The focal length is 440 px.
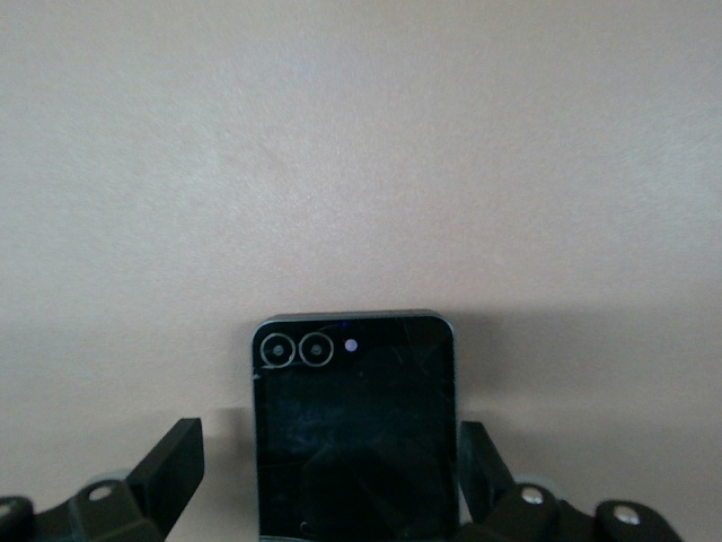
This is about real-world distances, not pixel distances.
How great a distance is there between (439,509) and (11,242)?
18.7cm

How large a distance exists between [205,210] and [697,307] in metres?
0.19

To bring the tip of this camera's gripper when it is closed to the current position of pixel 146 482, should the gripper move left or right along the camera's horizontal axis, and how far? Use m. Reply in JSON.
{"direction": "left", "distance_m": 0.046}

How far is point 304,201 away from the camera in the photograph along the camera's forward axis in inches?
6.48

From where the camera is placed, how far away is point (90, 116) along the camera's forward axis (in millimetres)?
164

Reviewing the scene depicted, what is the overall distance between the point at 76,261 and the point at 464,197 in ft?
0.49

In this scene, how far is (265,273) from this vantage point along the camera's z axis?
0.542 ft

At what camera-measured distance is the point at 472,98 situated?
164mm

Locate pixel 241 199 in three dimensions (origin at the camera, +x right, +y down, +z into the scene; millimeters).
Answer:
(-46, -28, 165)

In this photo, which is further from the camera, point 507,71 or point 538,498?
point 507,71

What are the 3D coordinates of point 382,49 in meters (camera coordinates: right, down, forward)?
(0.007, -0.084, 0.164)

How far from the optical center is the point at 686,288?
165mm

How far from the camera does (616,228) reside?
165 mm

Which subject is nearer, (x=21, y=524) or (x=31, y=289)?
(x=21, y=524)

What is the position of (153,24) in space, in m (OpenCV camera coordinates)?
(-0.079, -0.094, 0.163)

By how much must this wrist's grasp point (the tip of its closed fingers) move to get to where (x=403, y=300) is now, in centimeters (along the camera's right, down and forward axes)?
(2.6, -4.9, 0.2)

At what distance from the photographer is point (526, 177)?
165 millimetres

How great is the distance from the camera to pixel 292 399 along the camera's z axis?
15.0 centimetres

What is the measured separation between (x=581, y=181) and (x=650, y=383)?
82 millimetres

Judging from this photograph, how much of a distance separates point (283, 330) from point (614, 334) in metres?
0.12

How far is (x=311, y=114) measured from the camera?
16.4 cm

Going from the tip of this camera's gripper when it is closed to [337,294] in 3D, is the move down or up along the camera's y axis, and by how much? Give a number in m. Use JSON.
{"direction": "up", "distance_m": 0.052}

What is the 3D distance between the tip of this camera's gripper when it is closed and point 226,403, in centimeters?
4.3

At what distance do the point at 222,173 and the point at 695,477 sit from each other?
21.4cm
